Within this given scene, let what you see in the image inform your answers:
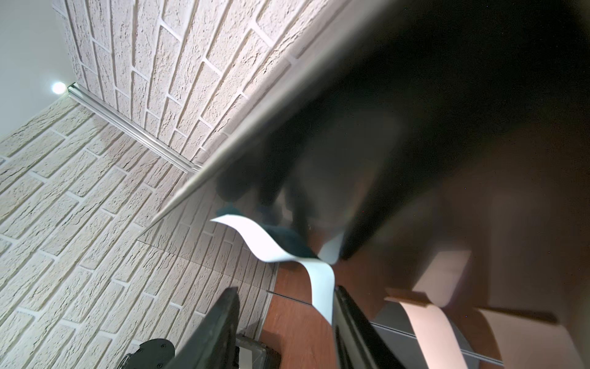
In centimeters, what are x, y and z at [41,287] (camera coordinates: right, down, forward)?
(-65.3, 26.7, 55.2)

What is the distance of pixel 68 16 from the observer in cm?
47.0

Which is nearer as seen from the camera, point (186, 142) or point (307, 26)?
point (307, 26)

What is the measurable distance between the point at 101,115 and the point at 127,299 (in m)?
0.584

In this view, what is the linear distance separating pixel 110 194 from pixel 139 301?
13.23 inches

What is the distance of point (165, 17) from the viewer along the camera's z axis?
38.7 centimetres

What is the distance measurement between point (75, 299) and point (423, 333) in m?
0.851

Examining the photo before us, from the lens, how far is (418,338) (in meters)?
0.104

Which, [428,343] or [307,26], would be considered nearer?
[428,343]

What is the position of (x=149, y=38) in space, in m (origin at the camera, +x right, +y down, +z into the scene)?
(-0.287, -0.280, 0.435)

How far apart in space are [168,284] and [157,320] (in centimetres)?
10.0

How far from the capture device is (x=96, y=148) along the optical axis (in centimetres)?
69.7

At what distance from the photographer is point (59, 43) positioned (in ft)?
1.783

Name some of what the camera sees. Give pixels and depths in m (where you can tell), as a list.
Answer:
- pink note [428,326]: 0.098 m
- curled blue note [320,284]

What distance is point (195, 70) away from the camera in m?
0.457

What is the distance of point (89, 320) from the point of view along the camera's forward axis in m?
0.587

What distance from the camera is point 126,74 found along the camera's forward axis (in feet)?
1.804

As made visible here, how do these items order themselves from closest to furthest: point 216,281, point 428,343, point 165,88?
point 428,343 → point 165,88 → point 216,281
